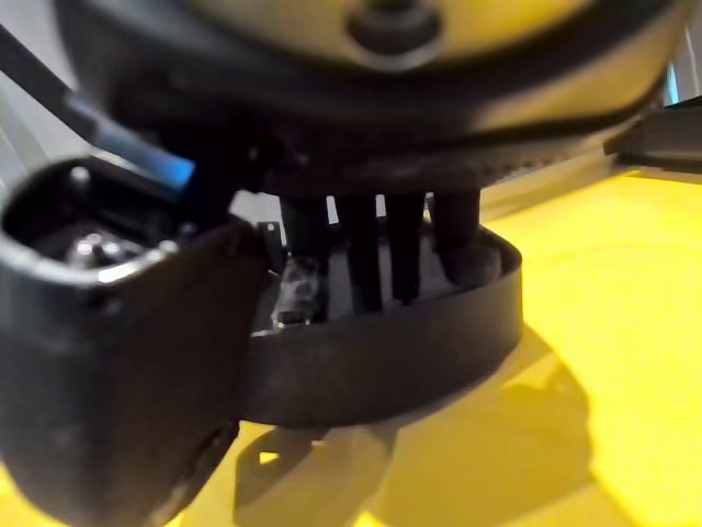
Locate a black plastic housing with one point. (395, 350)
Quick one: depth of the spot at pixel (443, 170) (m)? 0.068
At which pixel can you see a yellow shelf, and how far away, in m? (620, 331), 0.118 meters
